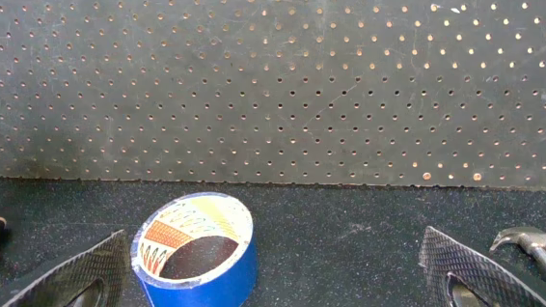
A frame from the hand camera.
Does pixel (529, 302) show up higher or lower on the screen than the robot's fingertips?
Lower

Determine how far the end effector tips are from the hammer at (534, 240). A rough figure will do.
277 mm

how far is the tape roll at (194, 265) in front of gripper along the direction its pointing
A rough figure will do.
114 mm

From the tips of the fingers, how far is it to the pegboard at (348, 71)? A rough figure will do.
239 mm

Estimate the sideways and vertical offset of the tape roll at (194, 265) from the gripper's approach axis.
Left: 73 mm, down: 155 mm

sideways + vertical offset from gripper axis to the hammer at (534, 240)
Right: 215 mm, down: 127 mm

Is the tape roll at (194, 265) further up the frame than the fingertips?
No

